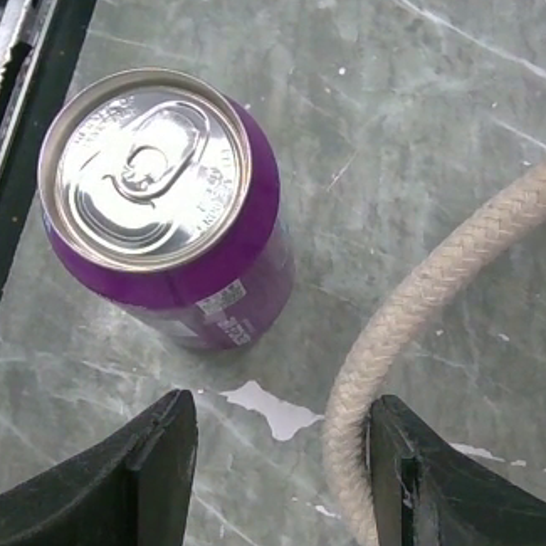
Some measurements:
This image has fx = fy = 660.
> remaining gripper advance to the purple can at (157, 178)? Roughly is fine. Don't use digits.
five centimetres
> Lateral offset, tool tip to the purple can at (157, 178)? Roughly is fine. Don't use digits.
left: three centimetres
